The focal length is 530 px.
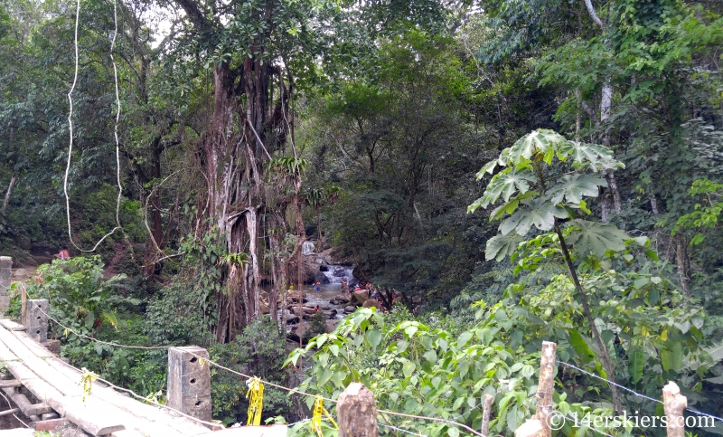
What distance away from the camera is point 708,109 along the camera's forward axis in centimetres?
710

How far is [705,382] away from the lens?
423 centimetres

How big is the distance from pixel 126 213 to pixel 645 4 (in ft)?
48.2

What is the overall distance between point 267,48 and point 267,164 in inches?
83.8

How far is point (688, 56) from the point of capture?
627cm

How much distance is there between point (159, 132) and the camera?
11969mm

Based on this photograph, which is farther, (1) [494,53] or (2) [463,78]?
(2) [463,78]

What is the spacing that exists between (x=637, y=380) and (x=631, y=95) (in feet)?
14.3

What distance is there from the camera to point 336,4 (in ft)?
29.4

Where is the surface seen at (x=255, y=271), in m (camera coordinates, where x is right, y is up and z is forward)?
(-1.99, -1.00, 9.89)

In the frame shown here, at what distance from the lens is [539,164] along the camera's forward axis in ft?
11.3

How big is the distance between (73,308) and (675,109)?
9.70 meters

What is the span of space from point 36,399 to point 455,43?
1177 centimetres

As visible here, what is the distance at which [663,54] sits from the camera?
6609 millimetres

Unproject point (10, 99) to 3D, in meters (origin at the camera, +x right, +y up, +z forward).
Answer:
(-9.07, 3.06, 13.62)

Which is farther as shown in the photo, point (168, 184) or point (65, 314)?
point (168, 184)

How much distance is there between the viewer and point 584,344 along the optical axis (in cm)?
347

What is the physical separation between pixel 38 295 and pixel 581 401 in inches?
332

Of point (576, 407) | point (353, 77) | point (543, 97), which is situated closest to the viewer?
point (576, 407)

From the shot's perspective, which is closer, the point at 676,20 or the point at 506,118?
the point at 676,20

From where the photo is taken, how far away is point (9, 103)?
13242 millimetres

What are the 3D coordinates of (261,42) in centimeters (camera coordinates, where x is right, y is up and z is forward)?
(-176, 310, 927)

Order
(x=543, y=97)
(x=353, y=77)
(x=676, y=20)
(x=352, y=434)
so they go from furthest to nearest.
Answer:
(x=543, y=97)
(x=353, y=77)
(x=676, y=20)
(x=352, y=434)
